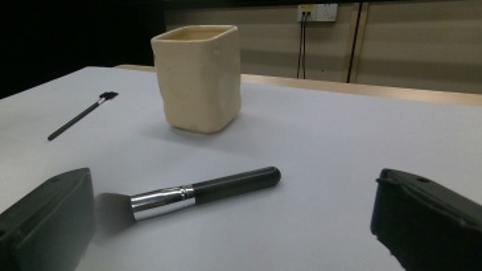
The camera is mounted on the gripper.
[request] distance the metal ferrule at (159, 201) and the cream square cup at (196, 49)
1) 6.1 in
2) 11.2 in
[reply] 1
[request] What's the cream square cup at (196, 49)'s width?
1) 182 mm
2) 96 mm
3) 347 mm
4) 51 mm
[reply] 2
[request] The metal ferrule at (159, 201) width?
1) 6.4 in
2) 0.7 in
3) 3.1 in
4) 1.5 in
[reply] 2
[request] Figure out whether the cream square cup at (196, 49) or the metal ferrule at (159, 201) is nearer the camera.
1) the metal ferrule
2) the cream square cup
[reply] 1
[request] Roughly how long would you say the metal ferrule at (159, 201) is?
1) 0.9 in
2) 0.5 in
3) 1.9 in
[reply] 3
